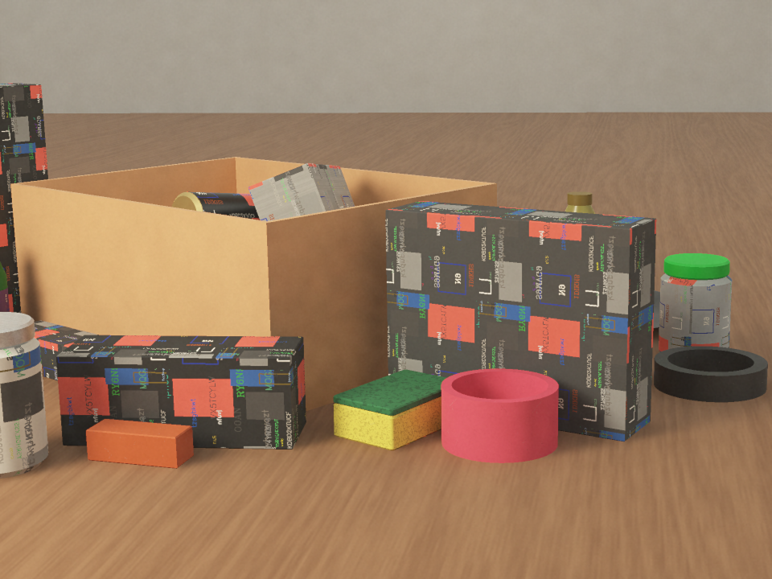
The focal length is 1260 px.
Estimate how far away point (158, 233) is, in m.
1.132
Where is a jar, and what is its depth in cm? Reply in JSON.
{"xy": [695, 301], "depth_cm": 119.6}
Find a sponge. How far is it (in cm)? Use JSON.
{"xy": [390, 410], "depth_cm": 97.8}
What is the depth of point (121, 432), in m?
0.965
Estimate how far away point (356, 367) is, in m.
1.128
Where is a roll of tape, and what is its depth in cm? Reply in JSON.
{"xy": [499, 420], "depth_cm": 94.9}
